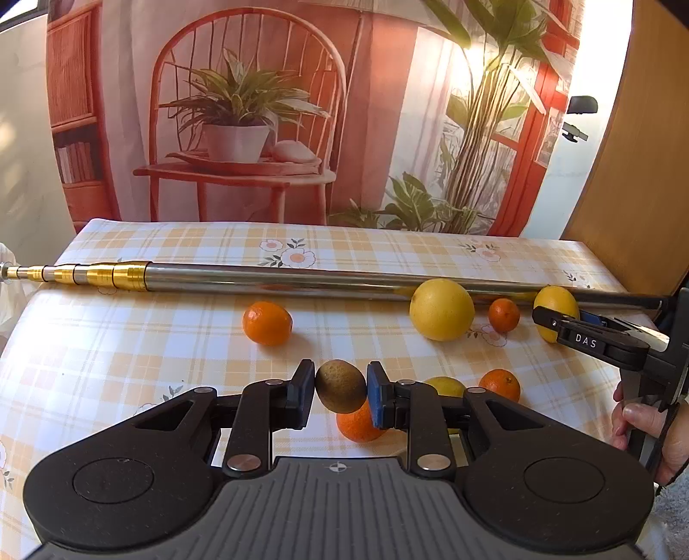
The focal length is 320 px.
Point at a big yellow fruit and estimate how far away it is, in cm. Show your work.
Pixel: (441, 308)
Endpoints: (428, 337), (455, 282)
Apparent size = sqrt((455 - 428)**2 + (337 - 282)**2) = 61 px
Physical size ~ 5.3 cm
Depth = focal length * physical size / apparent size = 320 * 5.3 / 61 = 27.8 cm
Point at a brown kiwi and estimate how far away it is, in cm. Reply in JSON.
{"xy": [340, 384], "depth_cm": 13.6}
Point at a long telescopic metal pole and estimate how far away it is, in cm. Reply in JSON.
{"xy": [140, 277], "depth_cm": 26.9}
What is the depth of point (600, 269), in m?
0.457
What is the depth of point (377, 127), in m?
0.587
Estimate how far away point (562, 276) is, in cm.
41.4
